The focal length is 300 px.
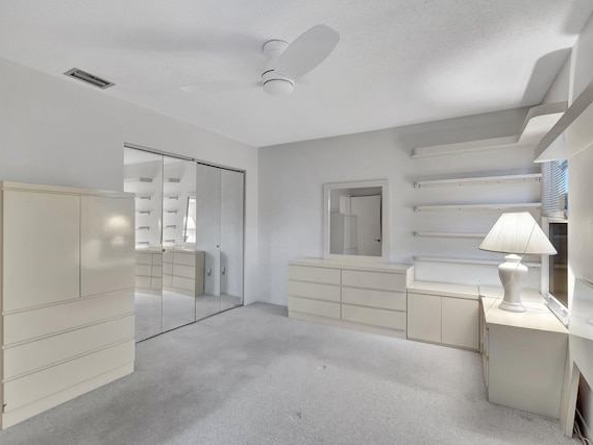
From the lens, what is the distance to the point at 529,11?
1720 mm

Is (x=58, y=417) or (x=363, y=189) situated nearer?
(x=58, y=417)

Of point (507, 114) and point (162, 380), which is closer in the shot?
point (162, 380)

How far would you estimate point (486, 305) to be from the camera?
8.59ft

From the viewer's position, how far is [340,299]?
382 cm

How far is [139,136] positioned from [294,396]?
3037 millimetres

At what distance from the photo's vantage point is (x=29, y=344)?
2108 millimetres

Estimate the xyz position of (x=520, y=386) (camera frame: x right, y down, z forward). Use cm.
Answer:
(160, 117, 209)

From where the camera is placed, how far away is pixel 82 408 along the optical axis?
2203 mm

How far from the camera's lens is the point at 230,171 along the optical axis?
4.65 metres

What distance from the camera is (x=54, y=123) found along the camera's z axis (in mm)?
2671

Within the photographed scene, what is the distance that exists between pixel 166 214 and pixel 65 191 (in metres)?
1.38

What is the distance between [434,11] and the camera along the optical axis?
1748 mm

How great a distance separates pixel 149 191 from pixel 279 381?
250 cm

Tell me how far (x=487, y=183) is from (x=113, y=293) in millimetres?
3941

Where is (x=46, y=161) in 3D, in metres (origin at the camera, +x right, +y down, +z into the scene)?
(-2.14, -0.53, 2.62)

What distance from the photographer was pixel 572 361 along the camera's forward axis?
1855 mm

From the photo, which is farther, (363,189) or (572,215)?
(363,189)

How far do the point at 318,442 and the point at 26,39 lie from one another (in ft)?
10.8

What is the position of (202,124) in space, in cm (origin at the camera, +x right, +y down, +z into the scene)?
(-122, -128, 394)

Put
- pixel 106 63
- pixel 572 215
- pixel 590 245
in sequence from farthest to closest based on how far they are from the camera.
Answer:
1. pixel 106 63
2. pixel 572 215
3. pixel 590 245

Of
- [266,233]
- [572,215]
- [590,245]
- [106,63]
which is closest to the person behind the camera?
[590,245]

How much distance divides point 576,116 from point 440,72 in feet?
4.50
